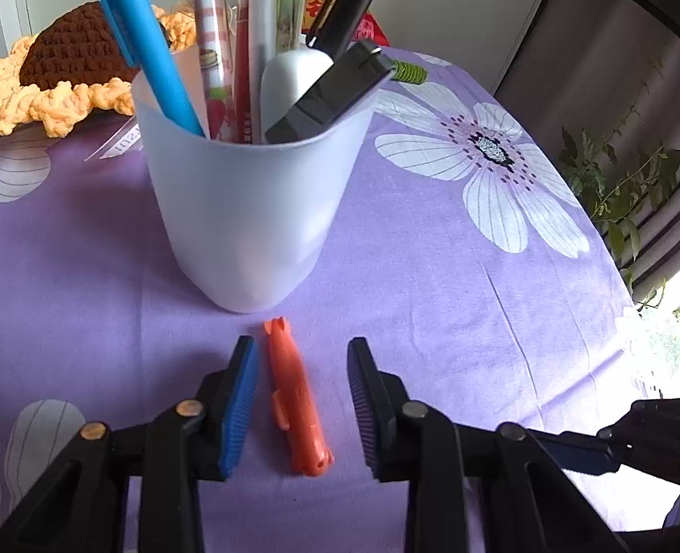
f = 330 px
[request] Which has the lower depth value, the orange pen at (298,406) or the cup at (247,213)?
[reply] cup
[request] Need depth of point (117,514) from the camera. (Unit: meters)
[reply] 0.046
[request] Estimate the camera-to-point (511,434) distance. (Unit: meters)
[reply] 0.072
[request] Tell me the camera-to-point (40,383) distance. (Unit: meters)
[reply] 0.096
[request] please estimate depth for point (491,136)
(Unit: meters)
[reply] 0.296
